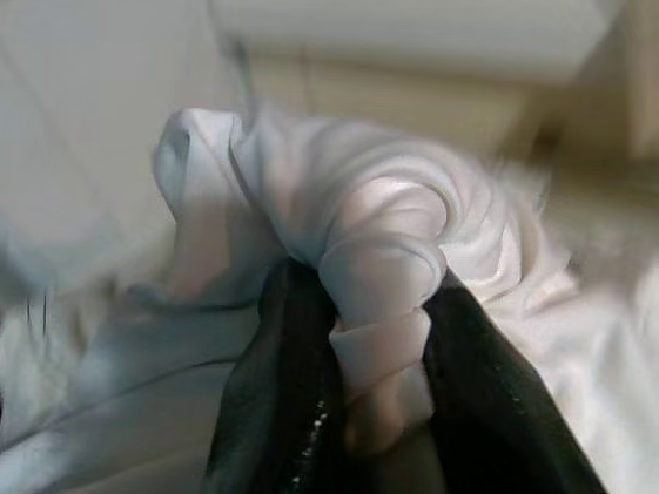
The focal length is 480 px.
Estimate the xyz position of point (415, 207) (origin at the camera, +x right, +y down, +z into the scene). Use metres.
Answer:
(0.014, -0.006, 0.076)

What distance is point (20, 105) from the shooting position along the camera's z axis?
26.9 cm

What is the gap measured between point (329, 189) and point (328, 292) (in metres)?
0.019

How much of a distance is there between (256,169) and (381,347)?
0.047 metres

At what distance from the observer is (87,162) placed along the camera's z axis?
309 millimetres

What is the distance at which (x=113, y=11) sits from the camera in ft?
0.964

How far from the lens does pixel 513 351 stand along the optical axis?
0.207ft

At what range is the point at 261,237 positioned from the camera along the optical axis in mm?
98

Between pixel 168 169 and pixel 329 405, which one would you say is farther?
pixel 168 169

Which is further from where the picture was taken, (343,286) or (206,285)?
(206,285)

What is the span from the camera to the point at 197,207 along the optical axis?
3.99 inches

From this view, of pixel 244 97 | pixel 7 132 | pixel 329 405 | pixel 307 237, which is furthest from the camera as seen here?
pixel 244 97

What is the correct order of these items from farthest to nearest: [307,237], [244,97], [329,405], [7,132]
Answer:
[244,97], [7,132], [307,237], [329,405]

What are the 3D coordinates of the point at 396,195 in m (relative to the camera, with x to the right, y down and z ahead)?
(0.011, -0.008, 0.076)

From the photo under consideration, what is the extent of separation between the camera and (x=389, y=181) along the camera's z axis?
0.253ft

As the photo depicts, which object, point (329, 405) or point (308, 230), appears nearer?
point (329, 405)

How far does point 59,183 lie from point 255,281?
271 mm

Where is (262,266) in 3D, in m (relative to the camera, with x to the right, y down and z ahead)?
(-0.014, 0.004, 0.100)

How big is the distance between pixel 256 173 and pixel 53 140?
25.6 centimetres

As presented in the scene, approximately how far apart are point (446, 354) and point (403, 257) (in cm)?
1.4

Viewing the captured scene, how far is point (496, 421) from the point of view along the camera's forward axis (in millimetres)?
56

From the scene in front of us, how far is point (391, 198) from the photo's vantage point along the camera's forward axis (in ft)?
0.246

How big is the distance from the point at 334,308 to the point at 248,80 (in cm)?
38.0
